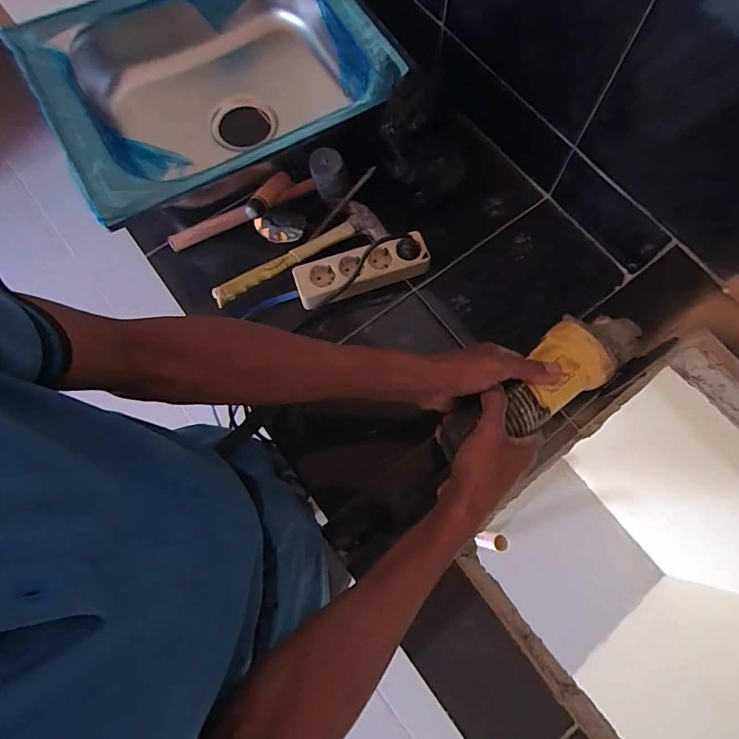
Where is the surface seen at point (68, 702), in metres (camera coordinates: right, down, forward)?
(-0.124, 0.138, 0.200)

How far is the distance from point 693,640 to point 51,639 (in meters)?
1.344

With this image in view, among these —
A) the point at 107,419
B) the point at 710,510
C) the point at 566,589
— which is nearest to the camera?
the point at 107,419

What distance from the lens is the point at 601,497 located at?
1.364 m

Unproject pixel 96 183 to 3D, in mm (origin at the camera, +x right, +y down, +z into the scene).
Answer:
(-363, -251, 620)

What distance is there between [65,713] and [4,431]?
12.6cm

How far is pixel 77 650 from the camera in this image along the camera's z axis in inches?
8.27

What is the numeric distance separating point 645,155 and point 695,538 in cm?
100.1

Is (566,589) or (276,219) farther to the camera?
(566,589)

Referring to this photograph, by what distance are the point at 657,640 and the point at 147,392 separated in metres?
1.369

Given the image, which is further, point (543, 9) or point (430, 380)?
point (543, 9)

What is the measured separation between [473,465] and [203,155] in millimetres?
738

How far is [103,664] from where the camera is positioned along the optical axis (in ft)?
0.721

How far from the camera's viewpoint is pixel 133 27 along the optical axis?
764mm

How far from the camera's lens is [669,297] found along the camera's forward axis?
54.7 centimetres

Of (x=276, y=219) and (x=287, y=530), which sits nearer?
(x=287, y=530)

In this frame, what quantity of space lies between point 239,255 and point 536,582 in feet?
3.708

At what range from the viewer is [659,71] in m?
0.479

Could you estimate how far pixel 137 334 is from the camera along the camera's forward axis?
1.191ft

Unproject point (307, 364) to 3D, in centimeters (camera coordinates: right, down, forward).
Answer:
(-5.4, -0.6, 40.9)

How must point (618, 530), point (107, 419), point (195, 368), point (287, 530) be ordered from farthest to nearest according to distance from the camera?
1. point (618, 530)
2. point (287, 530)
3. point (195, 368)
4. point (107, 419)

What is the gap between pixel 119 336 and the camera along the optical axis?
0.352 m

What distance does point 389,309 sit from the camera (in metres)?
0.694
